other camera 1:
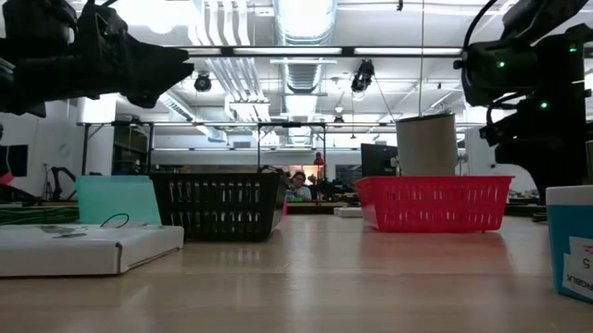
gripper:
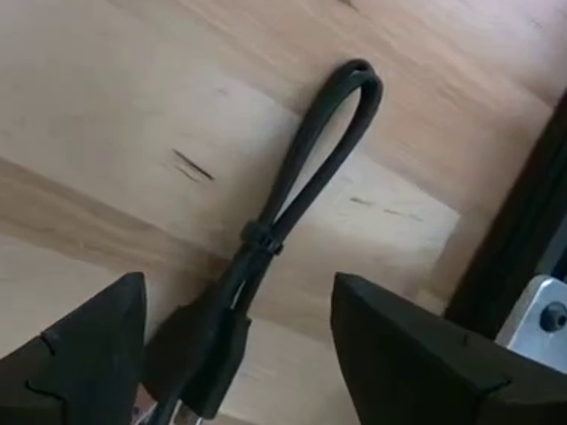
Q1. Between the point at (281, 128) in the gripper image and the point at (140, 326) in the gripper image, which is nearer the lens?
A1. The point at (140, 326) in the gripper image is closer.

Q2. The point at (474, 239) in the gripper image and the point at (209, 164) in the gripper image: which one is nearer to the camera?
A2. The point at (209, 164) in the gripper image is closest.

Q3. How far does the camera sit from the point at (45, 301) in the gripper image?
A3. Somewhere near 4.8 inches.

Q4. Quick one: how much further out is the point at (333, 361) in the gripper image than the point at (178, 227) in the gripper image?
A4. It's 1.1 inches farther away.

